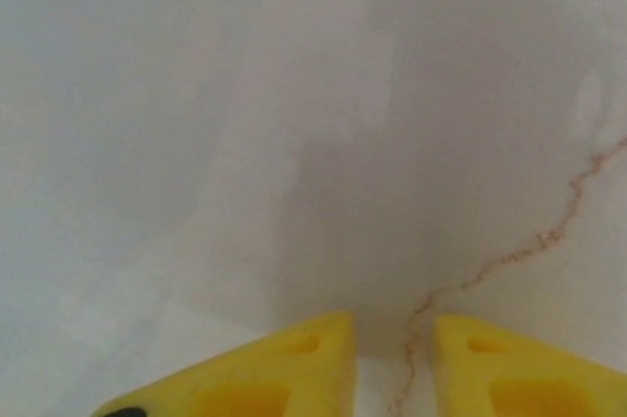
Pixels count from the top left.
lateral correction for the thin brown vein at (x=609, y=159): Right
the thin brown vein at (x=609, y=159) along-axis offset from the jaw tips: 0.006 metres
the thin brown vein at (x=609, y=159) offset above or below gripper aim (wrist camera): Up by 0.030 metres
